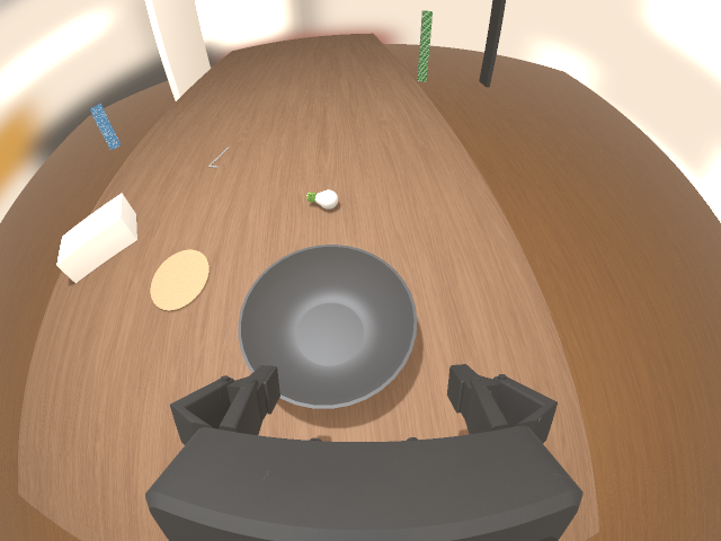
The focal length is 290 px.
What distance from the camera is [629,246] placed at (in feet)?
3.875

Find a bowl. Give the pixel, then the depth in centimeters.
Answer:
(329,325), 30.3 centimeters

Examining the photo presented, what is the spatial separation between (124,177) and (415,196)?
2.167ft

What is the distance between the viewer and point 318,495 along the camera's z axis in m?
0.060

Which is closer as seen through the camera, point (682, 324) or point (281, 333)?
point (281, 333)

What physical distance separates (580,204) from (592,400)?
115.0 cm

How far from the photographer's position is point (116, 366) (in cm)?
26.8

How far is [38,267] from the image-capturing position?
3.854 feet

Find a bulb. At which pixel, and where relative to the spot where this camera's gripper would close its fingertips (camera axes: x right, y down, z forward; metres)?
(323, 198), offset (-0.052, -0.165, 0.221)

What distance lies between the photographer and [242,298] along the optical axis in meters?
0.327

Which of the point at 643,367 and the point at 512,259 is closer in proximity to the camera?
the point at 512,259

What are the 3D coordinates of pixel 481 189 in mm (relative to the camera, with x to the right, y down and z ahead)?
(196, -131, 432)

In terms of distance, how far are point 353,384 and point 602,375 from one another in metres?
1.149

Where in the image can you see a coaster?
(180, 281)

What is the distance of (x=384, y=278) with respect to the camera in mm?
301

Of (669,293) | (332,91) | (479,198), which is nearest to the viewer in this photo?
(479,198)

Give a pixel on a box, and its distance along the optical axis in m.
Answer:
(97, 238), 0.331 m

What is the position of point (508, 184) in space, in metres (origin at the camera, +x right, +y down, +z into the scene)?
(0.823, -0.479, 1.428)

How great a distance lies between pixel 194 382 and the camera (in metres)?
0.266

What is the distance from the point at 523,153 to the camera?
1.628 m

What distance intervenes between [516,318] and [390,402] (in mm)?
176
